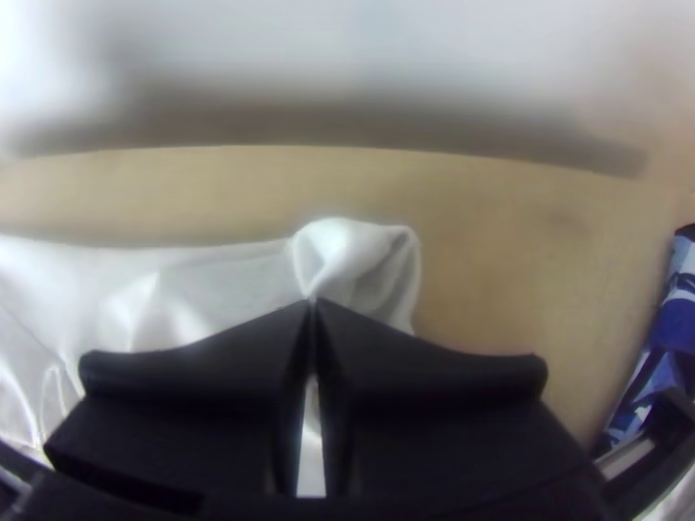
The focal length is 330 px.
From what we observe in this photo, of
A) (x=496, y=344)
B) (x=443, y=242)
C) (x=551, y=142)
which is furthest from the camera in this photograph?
(x=551, y=142)

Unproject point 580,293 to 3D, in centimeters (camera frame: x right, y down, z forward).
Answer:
(11.9, 2.1, 13.8)

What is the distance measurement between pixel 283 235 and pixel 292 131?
0.270 meters

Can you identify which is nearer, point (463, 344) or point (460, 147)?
point (463, 344)

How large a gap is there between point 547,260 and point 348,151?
4.79 inches

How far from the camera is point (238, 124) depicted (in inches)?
14.70

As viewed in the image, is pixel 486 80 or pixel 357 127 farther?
pixel 357 127

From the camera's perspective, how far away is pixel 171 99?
334 millimetres

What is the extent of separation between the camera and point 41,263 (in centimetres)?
14.4

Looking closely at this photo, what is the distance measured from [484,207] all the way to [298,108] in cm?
26.9

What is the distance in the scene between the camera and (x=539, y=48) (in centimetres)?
23.8

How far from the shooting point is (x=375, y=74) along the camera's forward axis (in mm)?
300

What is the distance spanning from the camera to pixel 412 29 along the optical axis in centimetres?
24.6

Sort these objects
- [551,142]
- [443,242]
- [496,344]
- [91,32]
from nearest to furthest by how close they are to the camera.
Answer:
1. [496,344]
2. [443,242]
3. [91,32]
4. [551,142]

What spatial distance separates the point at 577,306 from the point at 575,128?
31.4 cm

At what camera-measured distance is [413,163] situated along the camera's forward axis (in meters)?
0.171

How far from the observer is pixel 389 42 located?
0.263m

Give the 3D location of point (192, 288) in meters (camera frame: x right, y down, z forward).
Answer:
(-0.069, 0.014, 0.138)

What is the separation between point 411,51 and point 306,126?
0.158 metres

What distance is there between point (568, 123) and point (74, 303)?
497 millimetres

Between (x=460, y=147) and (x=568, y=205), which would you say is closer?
(x=568, y=205)

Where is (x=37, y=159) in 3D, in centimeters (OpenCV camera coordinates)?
(-27.7, -8.1, 18.8)

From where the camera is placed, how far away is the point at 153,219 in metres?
0.159
